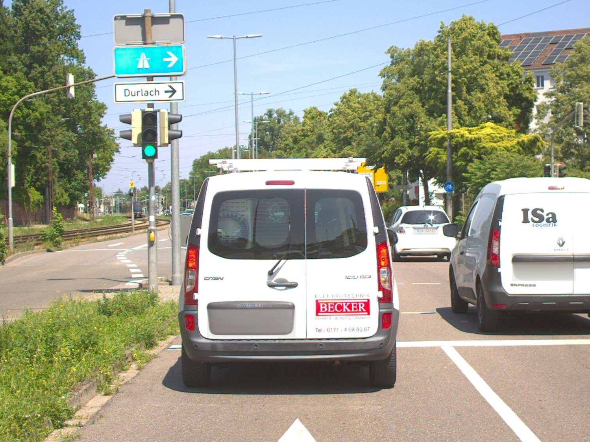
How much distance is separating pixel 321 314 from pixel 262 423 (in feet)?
3.80

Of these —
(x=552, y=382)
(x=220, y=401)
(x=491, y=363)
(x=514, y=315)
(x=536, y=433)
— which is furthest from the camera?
(x=514, y=315)

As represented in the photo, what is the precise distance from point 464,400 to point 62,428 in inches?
126

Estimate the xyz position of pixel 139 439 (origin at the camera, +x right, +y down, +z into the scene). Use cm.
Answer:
(-101, 140, 872)

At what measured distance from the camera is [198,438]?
8.74 meters

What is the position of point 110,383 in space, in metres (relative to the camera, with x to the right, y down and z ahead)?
(-1.50, 1.31, 11.00)

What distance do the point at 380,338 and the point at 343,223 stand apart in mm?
918

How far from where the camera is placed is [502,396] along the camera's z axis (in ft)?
34.9

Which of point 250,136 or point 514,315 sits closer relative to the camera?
point 514,315

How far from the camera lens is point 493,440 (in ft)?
28.9

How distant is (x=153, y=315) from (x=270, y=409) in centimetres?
575

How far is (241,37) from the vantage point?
57.1m

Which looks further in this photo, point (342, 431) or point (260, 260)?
point (260, 260)

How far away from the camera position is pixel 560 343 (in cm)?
1443

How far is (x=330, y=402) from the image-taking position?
34.0 feet

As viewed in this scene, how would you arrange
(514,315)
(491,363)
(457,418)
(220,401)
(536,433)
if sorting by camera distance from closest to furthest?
(536,433) < (457,418) < (220,401) < (491,363) < (514,315)

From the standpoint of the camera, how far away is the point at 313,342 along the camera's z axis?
10.2 meters

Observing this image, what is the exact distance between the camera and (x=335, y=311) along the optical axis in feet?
33.5

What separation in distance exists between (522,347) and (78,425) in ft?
19.9

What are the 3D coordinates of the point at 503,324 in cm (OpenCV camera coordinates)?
(234, 115, 1511)

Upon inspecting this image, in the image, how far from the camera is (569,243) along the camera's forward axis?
14717mm

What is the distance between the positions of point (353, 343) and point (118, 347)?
300cm
